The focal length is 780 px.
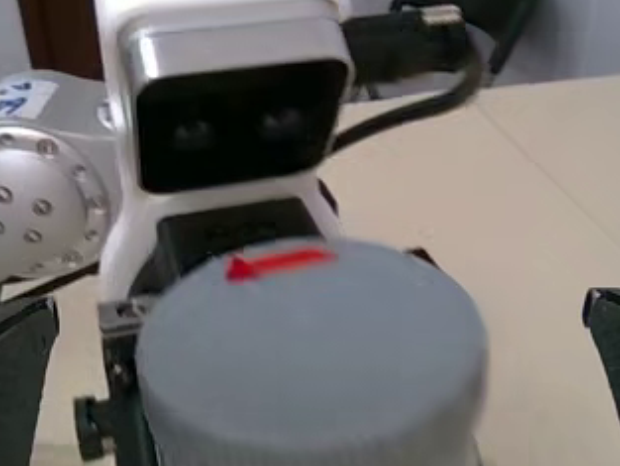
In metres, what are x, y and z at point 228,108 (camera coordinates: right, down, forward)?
(-0.016, -0.024, 0.150)

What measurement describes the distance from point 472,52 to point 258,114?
0.173ft

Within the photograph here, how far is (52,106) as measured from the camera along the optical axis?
9.38 inches

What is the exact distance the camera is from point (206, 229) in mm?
172

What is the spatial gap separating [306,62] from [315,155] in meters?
0.031

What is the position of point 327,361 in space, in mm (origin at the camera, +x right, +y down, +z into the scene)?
(2, 15, 93)

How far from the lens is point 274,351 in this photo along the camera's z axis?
0.310ft

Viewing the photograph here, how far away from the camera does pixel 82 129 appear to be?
23.5 cm

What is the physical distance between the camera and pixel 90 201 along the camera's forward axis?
24.0 centimetres

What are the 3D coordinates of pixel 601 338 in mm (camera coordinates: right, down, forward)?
(37, 13, 101)

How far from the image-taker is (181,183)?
167mm

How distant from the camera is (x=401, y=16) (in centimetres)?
16.9

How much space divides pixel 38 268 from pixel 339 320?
182mm

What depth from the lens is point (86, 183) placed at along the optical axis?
236 millimetres

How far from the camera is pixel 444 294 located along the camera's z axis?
106mm

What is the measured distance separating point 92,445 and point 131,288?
0.128 ft
